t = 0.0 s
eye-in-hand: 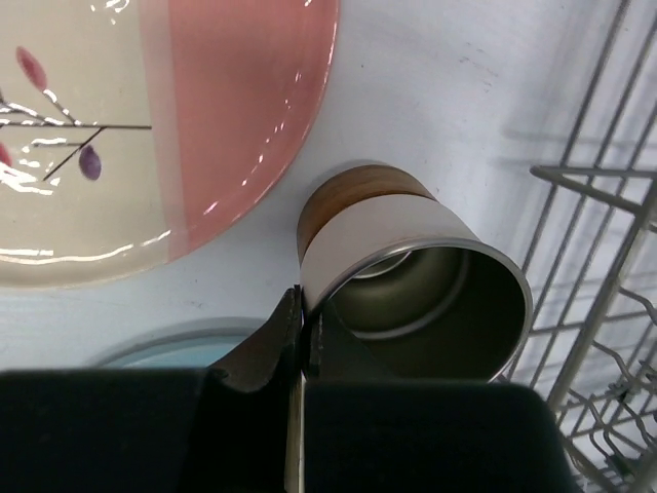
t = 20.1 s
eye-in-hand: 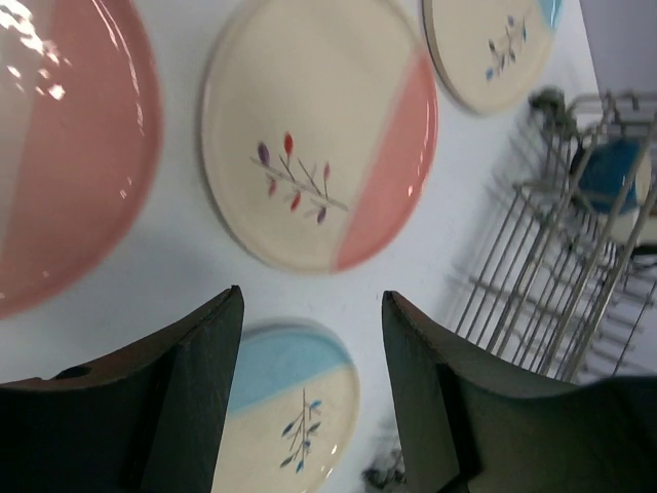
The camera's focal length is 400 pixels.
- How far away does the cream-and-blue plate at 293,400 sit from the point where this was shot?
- 0.340 m
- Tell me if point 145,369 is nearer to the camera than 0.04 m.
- no
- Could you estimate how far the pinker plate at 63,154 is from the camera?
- 0.195 m
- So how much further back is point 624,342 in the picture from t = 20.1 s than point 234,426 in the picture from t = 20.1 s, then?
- 0.383 m
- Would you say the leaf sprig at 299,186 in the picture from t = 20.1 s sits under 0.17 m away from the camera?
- no
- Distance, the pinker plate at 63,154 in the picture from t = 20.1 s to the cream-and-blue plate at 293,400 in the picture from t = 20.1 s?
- 0.248 m
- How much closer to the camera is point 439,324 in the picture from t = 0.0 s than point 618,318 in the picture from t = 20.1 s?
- 0.527 m
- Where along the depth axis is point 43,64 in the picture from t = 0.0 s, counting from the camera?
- 0.129 m
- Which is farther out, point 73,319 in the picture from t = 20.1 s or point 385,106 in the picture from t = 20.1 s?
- point 385,106 in the picture from t = 20.1 s
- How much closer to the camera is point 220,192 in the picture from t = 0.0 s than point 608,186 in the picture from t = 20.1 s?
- 0.260 m
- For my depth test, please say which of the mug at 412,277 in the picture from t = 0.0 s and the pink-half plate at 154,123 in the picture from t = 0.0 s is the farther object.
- the mug
